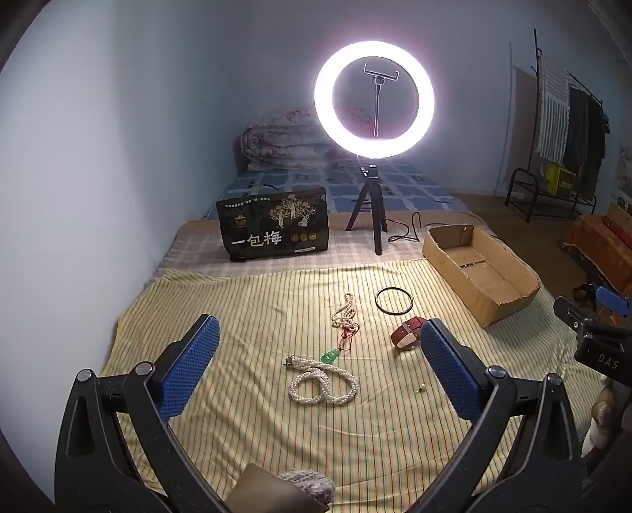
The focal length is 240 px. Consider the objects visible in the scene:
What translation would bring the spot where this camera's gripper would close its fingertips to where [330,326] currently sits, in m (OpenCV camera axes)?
(0.023, 0.091, 0.253)

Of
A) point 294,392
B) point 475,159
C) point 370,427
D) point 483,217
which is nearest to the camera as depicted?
point 370,427

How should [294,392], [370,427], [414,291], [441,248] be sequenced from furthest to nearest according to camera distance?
[441,248]
[414,291]
[294,392]
[370,427]

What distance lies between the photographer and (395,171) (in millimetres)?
1213

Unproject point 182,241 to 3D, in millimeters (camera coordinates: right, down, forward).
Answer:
(-377, -23, 610)

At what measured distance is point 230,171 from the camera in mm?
1103

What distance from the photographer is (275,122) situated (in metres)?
1.087

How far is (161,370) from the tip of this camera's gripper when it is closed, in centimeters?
8.6

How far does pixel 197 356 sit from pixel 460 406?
104 millimetres

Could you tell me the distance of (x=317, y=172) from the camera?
1161mm

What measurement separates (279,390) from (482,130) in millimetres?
2270

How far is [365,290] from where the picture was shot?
0.450 meters

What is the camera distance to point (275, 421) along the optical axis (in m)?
0.248

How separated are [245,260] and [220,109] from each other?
31.78 inches

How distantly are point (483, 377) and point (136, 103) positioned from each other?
69.0cm

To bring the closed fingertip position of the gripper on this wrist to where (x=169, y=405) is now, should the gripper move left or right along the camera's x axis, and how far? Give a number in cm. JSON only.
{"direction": "left", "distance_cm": 5.0}

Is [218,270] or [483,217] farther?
[483,217]

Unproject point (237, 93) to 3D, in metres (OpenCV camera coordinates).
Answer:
(-0.451, -0.884, 1.121)

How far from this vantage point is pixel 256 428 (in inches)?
9.47

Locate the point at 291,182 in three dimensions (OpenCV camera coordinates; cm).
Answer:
(-11.1, -29.4, 104.5)

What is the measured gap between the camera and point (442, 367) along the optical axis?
8.1cm

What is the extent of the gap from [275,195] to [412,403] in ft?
1.461

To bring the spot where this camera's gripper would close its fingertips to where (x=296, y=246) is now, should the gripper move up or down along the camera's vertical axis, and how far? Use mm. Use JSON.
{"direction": "up", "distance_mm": 42}

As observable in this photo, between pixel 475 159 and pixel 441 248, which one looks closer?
pixel 441 248

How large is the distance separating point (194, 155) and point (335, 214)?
20.83 inches

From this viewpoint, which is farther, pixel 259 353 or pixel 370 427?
pixel 259 353

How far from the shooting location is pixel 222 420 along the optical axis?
0.242 meters
